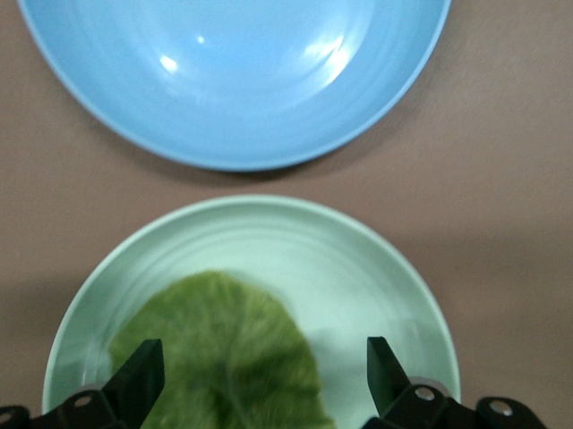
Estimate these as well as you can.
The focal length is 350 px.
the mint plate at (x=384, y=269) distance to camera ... 17.7 cm
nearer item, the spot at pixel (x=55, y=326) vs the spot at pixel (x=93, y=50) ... The spot at pixel (x=93, y=50)
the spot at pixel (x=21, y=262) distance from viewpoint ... 18.1 cm
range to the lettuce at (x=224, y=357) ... 17.1 cm
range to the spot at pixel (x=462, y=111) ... 18.1 cm
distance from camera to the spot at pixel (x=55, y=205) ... 17.9 cm
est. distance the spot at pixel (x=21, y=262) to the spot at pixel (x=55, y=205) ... 3.6 cm
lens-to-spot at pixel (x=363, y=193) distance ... 18.3 cm
